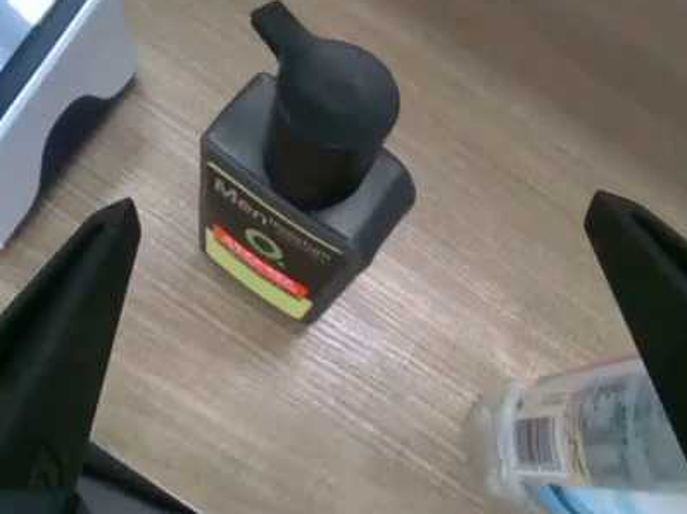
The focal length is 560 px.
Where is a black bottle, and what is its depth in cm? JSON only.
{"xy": [308, 190], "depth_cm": 15.7}
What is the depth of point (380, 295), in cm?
27.2
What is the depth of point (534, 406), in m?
0.214
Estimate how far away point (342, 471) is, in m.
0.242
